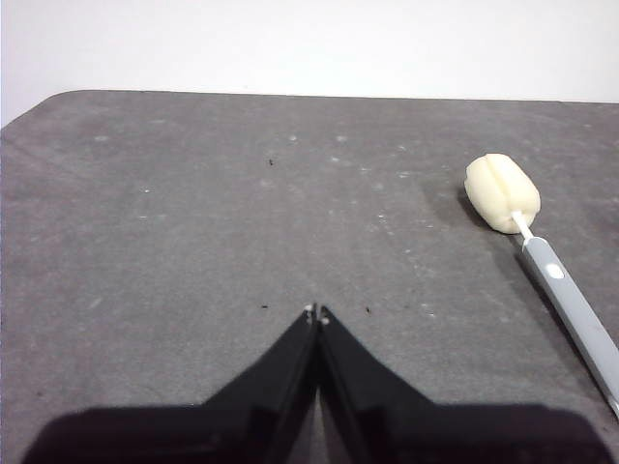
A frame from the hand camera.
In three-dimensional space, how far apart are the spot at pixel <329, 14> and the spot at pixel <573, 38>? 38.6 cm
What distance separates the spot at pixel <334, 116> from the camera? 63.6 cm
How much distance separates the camera from the spot at pixel <469, 204>? 43.5 cm
